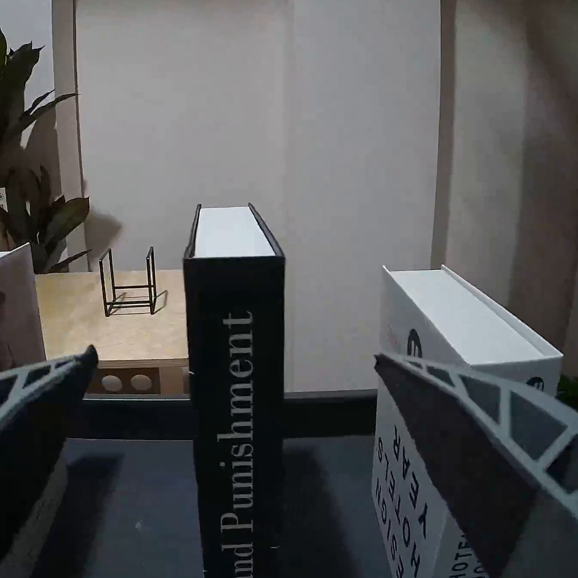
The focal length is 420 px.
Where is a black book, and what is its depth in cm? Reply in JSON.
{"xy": [233, 263], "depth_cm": 16.3}
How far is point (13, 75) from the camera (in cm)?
116.7
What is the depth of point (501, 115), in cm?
161.3
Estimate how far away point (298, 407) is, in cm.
45.3
